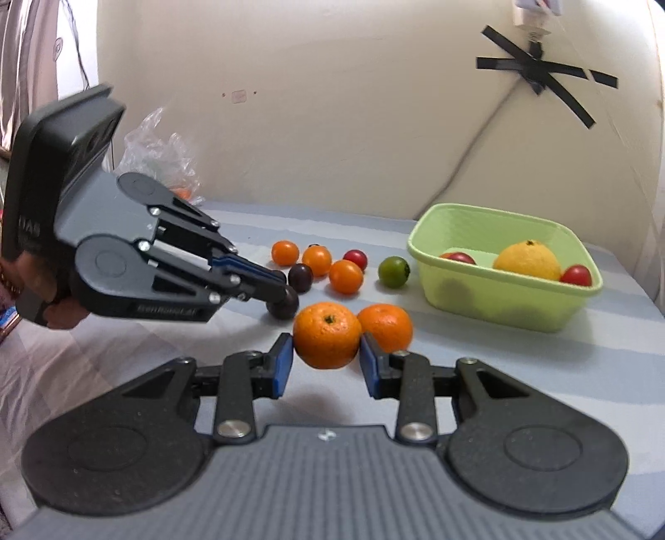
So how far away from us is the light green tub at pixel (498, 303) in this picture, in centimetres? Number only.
21.4
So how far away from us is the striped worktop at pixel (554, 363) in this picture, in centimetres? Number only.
17.8
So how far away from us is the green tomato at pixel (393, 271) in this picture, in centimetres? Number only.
28.2
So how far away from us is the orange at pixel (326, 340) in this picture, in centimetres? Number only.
13.6
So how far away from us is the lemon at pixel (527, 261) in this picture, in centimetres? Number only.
20.8
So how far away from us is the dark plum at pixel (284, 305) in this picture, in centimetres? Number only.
24.5
